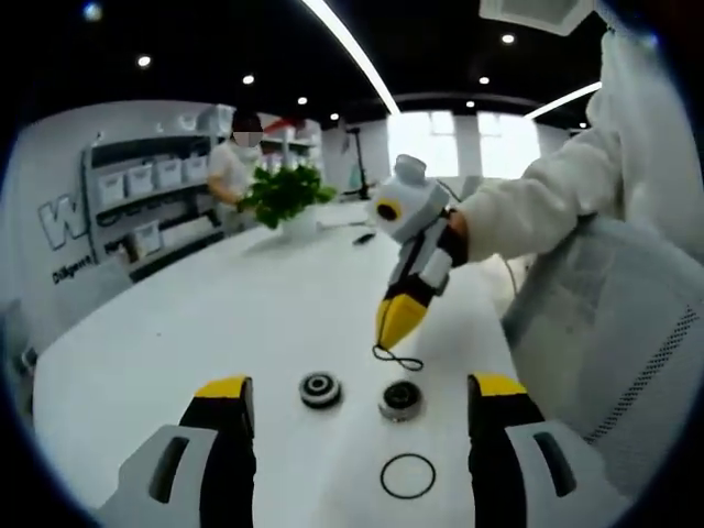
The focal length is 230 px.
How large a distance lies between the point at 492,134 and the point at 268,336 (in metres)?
5.807

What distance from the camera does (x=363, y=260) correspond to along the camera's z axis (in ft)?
1.948

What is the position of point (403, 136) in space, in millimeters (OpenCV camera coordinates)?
(1054, -3066, 4701)

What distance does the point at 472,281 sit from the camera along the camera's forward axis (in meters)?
0.422

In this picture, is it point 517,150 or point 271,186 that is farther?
point 517,150

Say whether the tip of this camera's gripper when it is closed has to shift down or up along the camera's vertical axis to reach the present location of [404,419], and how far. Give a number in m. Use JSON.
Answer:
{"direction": "down", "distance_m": 0.078}

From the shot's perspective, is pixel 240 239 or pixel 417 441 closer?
pixel 417 441

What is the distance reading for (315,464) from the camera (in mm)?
144

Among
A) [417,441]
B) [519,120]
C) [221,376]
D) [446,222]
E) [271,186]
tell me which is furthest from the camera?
[519,120]

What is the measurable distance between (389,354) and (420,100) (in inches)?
224.79

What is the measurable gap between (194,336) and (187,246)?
2.480m

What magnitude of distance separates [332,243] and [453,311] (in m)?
0.509

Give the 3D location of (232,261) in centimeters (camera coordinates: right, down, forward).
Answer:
(-42.8, -3.1, 72.3)

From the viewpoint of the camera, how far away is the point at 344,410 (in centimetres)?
20.0

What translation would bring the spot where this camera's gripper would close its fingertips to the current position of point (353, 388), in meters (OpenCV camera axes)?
(-0.007, 0.068, 0.112)

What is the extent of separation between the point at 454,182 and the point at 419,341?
521.4 cm

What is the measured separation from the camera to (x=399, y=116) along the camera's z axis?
4.533m

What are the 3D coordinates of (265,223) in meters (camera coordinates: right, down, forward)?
(-0.343, -0.173, 0.818)

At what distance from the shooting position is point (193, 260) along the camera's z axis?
0.839 metres

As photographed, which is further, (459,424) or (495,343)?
(495,343)

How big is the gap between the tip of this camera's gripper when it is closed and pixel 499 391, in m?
0.070

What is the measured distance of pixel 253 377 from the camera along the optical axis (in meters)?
0.246

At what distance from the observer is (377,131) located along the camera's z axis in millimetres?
4816

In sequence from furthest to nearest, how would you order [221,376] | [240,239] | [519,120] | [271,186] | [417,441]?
[519,120], [240,239], [271,186], [221,376], [417,441]

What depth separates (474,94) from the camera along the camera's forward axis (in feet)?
10.340

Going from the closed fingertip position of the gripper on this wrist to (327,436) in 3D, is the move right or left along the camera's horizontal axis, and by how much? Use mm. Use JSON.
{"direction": "left", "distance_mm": 31}

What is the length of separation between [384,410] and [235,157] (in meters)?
1.628
